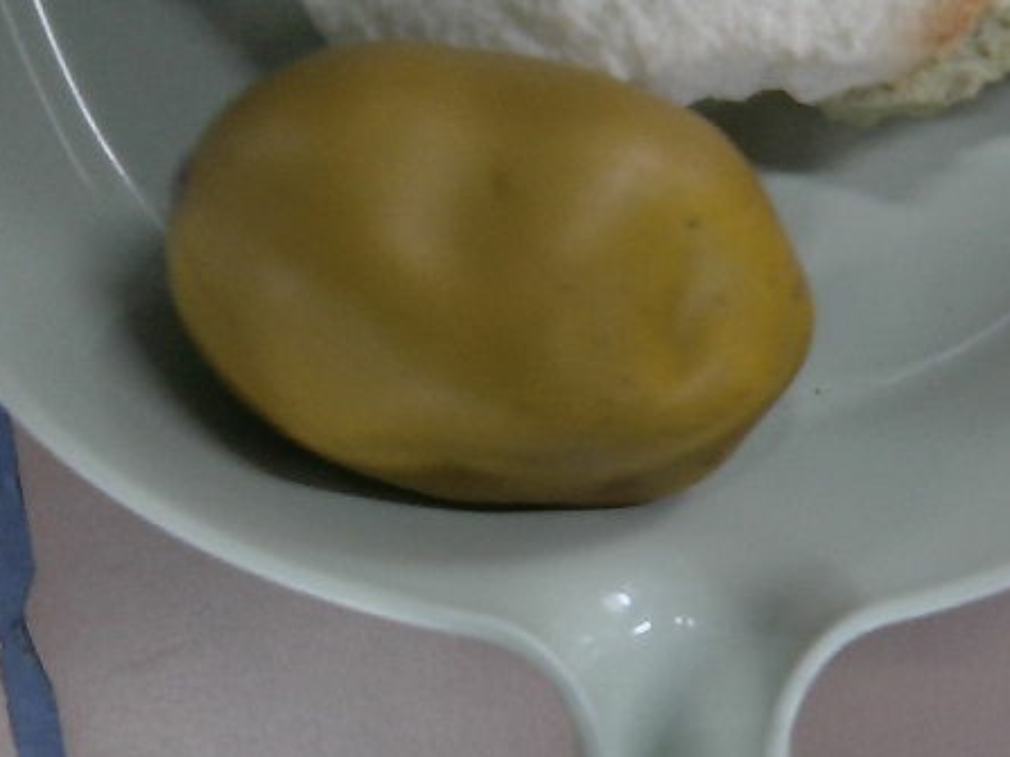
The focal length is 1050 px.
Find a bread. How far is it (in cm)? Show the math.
Pixel: (726, 23)
Edges: (317, 24), (972, 24)
Span in the image = 972 - 317 = 655 px
Real span ≈ 9.2 cm
Distance from the camera = focal length × real span / span in the image = 1050 × 9.2 / 655 = 14.7 cm
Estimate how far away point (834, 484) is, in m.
0.167
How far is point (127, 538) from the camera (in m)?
0.207
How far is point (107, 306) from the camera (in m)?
0.155
